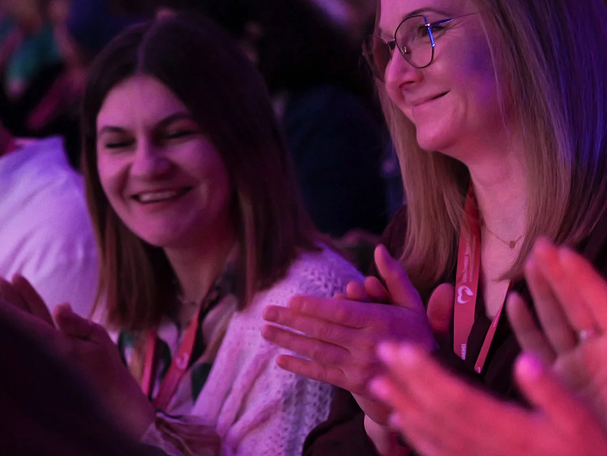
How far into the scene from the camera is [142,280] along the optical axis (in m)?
2.11

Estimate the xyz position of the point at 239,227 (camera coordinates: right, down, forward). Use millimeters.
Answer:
(-121, -1, 2038)

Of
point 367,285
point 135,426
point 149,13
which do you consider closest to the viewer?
point 367,285

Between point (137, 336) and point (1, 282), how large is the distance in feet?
1.41

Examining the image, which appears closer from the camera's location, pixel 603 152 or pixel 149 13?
pixel 603 152

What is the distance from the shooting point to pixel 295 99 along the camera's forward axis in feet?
9.87

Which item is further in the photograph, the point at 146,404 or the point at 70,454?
the point at 146,404

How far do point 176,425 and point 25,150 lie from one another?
1.26 meters

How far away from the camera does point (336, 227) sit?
9.48ft

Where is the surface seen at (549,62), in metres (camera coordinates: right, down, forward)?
(0.35, -0.23, 1.52)

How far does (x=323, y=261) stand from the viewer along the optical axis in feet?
6.43

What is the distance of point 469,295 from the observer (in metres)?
1.58

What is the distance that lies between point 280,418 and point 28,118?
2941mm

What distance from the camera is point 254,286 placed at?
6.32 feet

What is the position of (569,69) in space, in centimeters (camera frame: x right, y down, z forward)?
(38, -22, 153)

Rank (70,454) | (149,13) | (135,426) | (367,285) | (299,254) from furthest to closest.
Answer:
(149,13), (299,254), (135,426), (367,285), (70,454)

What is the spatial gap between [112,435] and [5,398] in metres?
0.09

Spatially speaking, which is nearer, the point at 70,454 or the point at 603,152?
the point at 70,454

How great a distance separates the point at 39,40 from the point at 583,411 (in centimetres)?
500

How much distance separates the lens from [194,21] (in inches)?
83.8

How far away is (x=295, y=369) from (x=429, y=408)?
516mm

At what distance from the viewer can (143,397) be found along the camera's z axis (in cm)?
170

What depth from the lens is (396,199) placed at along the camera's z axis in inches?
116
